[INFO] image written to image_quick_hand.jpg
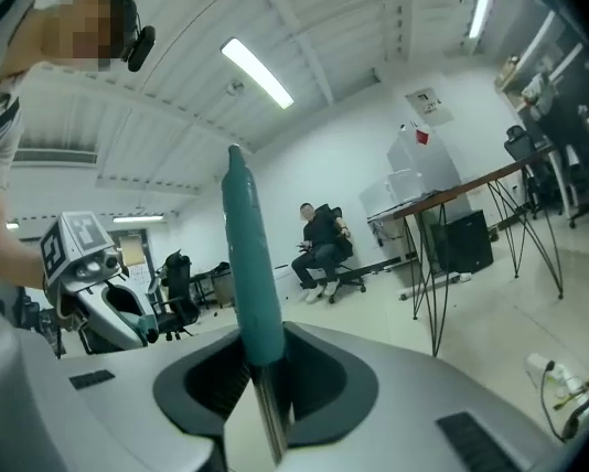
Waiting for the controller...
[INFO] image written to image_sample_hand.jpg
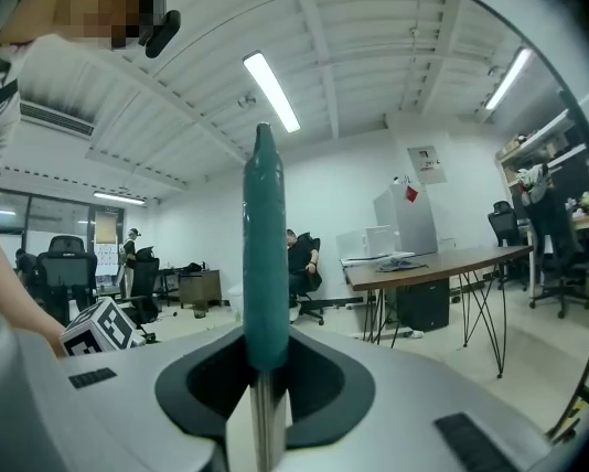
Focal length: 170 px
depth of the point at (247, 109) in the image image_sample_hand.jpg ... 1.91 m
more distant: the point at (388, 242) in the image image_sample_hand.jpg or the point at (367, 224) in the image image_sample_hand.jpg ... the point at (367, 224) in the image image_sample_hand.jpg
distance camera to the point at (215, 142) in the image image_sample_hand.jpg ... 2.16 m
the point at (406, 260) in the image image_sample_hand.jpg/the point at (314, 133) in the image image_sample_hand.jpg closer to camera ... the point at (406, 260) in the image image_sample_hand.jpg
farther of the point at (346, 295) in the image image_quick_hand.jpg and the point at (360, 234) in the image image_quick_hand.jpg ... the point at (360, 234) in the image image_quick_hand.jpg
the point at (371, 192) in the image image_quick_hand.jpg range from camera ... 1.39 m
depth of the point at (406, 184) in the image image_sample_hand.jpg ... 1.77 m
